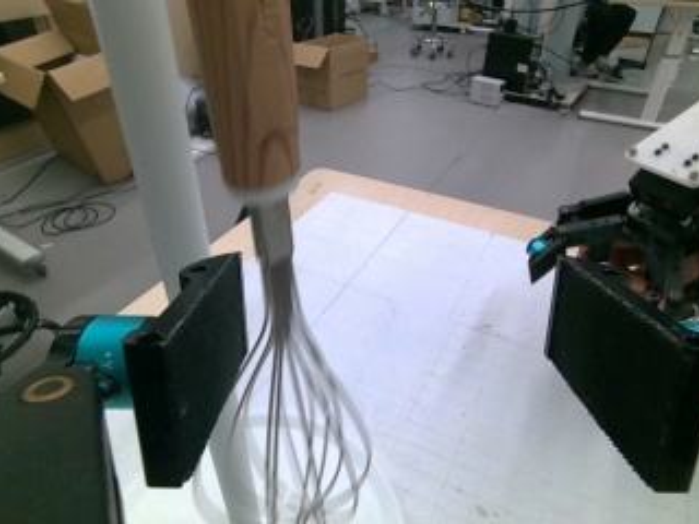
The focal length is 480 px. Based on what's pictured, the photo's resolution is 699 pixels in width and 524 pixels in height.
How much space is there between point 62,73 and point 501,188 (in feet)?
5.882

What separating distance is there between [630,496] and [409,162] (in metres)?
2.005

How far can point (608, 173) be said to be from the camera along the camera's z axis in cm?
219.3

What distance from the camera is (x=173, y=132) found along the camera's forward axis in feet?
0.489

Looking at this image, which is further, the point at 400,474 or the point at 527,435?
the point at 527,435

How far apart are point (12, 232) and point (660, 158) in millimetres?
2057

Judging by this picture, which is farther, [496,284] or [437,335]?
[496,284]

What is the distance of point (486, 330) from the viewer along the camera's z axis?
0.496m

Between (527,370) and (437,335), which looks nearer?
(527,370)

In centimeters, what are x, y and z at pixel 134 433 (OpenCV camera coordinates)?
(-17.7, 14.1, 39.0)

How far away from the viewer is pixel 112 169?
2051 mm

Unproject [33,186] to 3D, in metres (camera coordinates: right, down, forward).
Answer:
(-1.365, -0.327, 2.045)

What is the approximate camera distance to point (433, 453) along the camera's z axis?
0.381 m

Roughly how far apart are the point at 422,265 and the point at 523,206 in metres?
1.498

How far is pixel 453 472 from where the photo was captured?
1.207ft

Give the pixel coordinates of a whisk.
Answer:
(293, 361)

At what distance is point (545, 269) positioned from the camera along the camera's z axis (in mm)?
378

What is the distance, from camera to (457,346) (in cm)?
47.8
